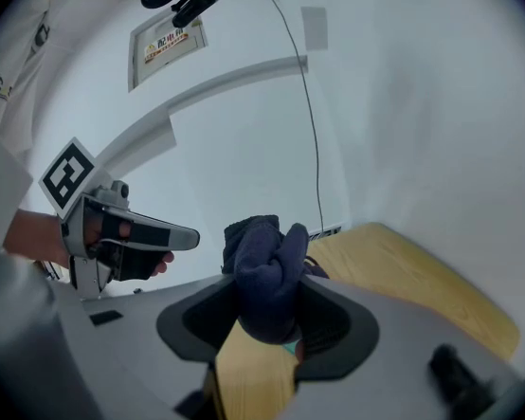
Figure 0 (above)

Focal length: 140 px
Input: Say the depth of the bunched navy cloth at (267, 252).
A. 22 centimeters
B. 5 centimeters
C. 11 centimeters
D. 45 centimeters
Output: C.
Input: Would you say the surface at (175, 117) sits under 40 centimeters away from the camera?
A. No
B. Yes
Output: A.
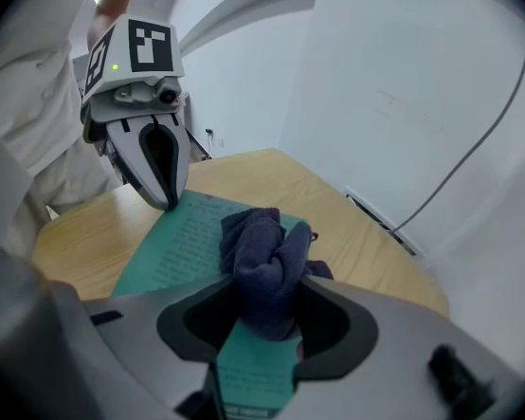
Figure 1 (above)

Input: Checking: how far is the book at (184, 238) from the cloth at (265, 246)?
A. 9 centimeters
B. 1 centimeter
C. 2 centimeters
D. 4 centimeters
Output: A.
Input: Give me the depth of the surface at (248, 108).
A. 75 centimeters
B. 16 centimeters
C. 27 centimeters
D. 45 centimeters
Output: A.
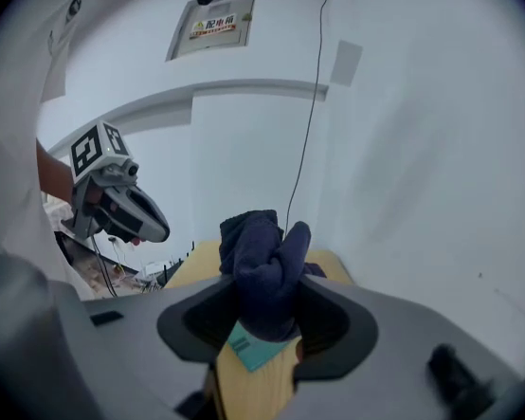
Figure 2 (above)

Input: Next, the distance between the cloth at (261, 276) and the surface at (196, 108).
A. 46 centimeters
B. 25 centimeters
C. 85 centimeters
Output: C.
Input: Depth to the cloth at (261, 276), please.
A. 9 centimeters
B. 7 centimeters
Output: A.
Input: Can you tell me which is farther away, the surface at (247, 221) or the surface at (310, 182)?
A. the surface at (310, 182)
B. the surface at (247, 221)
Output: A.
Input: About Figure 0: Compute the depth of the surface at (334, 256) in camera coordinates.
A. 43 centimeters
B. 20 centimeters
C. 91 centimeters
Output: A.
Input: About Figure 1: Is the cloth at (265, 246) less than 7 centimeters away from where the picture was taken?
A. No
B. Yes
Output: A.
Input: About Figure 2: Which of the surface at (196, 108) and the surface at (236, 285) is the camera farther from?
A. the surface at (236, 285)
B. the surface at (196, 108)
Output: B.
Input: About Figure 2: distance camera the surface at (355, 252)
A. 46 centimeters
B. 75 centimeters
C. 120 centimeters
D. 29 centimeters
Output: A.
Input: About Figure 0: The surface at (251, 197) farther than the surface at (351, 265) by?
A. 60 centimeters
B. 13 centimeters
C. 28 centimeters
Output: C.
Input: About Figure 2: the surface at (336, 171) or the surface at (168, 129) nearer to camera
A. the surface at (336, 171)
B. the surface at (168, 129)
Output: A.
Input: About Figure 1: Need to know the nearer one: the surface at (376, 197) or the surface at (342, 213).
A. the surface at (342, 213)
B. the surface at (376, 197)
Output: A.
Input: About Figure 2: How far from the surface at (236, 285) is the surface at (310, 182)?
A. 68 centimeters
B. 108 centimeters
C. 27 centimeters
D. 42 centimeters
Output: A.
